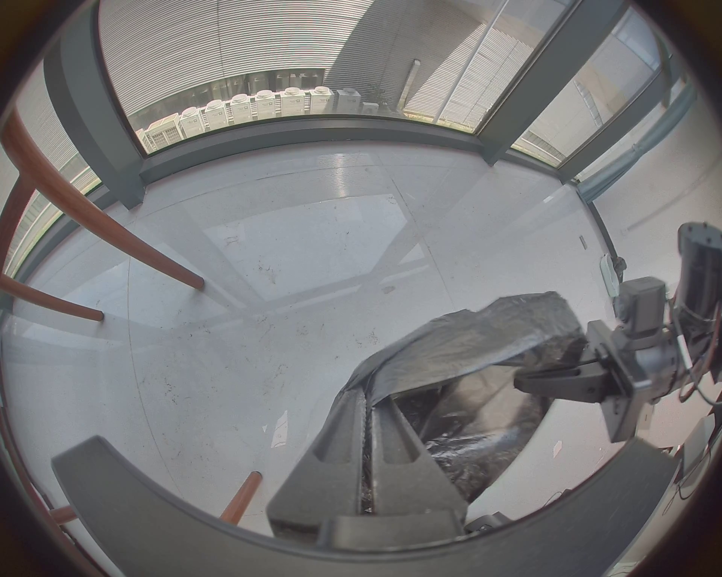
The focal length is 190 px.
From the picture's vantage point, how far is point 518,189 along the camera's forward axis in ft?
2.627

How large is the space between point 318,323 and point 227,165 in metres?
0.517

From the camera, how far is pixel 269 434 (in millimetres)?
308

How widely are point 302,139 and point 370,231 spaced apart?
14.64 inches

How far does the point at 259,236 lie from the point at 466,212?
25.08 inches

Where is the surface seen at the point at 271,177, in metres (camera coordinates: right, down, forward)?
(-0.238, -0.300, 0.454)

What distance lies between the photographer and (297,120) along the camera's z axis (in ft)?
1.566

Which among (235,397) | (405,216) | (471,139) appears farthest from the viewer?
(471,139)

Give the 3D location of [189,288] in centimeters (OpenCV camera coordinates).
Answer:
(-36.7, -0.2, 34.0)

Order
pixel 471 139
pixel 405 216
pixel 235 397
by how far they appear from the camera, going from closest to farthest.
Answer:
pixel 235 397 → pixel 405 216 → pixel 471 139

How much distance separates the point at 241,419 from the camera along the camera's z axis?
304mm

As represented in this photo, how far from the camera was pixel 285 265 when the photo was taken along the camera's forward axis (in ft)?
1.328

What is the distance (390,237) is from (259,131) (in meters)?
0.496

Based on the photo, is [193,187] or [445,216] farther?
[445,216]

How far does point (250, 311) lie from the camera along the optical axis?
0.363 metres

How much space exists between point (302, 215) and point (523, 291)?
29.76 inches

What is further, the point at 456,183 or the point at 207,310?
the point at 456,183

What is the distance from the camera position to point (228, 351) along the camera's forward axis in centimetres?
33.2

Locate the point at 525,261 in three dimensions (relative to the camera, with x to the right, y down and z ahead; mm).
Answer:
(647, -108, 628)

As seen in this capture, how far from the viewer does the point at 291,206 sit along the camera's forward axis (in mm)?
444

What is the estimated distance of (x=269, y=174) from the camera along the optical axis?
0.455 meters

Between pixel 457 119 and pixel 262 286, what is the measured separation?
102.3 centimetres

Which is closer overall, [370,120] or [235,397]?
[235,397]
